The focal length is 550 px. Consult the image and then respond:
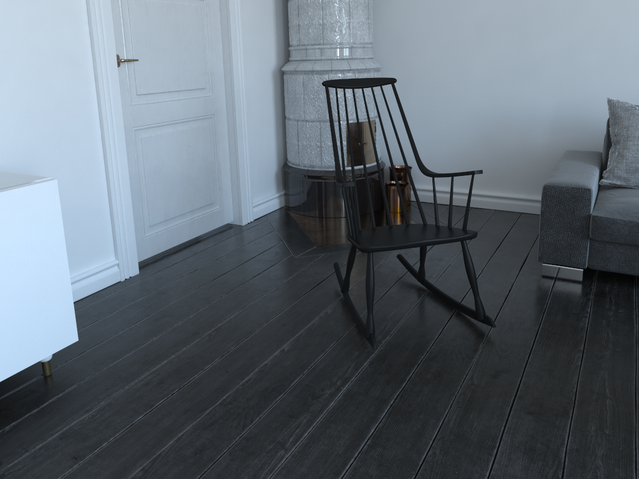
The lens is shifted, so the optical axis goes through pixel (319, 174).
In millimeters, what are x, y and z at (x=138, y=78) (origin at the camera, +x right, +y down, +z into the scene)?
(-975, -516, 2957)

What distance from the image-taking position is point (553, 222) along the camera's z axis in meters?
2.67

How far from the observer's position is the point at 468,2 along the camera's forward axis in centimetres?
377

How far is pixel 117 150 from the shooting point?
2.78 meters

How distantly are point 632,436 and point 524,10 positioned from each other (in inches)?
108

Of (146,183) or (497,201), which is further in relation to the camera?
(497,201)

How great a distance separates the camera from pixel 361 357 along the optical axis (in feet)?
6.83

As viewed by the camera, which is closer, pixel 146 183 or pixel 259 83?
pixel 146 183

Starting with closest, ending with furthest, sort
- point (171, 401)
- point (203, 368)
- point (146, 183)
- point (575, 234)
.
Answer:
1. point (171, 401)
2. point (203, 368)
3. point (575, 234)
4. point (146, 183)

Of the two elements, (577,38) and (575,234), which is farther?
(577,38)

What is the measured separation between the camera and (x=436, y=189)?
13.5ft

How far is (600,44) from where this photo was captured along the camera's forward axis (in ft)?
11.3

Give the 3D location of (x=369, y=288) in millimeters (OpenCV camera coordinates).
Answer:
(194, 447, 2146)

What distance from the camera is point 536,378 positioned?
6.27 ft

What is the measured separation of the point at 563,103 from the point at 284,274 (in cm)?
216

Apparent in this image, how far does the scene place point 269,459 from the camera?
5.14 feet

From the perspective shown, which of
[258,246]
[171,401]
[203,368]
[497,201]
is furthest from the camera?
[497,201]

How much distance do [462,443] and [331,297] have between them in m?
1.07

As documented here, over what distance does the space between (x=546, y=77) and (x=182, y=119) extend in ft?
7.74

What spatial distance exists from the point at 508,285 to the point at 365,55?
1873 mm

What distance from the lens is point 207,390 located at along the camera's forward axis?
1903 millimetres

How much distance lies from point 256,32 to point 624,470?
124 inches

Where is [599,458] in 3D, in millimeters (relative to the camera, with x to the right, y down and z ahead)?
(783, 794, 1535)
